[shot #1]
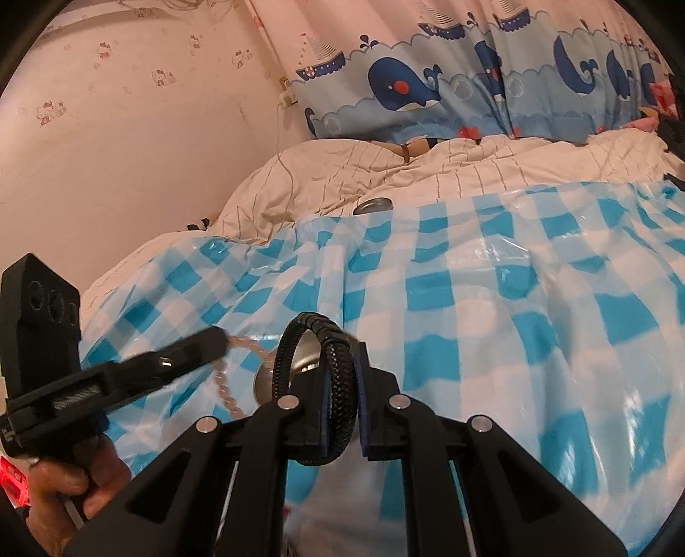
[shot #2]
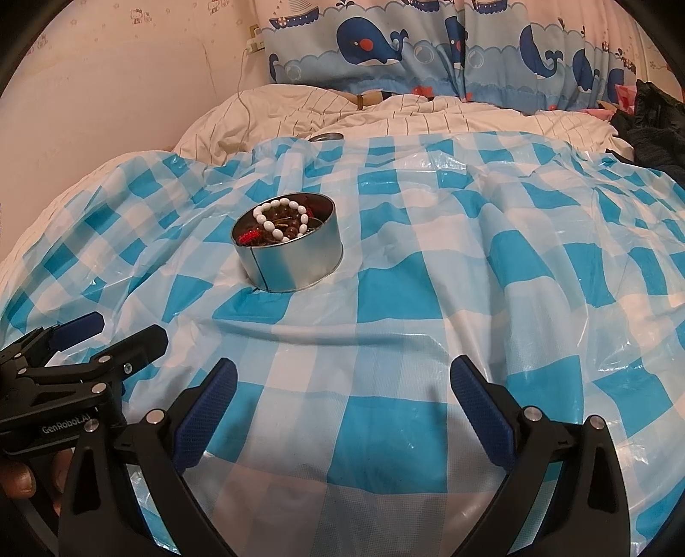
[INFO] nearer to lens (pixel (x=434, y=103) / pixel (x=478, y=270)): pixel (x=478, y=270)
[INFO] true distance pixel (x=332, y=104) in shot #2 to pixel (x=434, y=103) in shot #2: 37cm
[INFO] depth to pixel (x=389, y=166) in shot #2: 36cm
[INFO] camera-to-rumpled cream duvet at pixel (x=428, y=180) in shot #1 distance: 62cm
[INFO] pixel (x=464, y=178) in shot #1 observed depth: 56cm
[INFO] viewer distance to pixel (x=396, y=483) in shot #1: 14cm
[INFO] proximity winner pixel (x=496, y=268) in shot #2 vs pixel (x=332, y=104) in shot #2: pixel (x=496, y=268) in shot #2
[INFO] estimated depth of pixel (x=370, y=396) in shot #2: 14cm
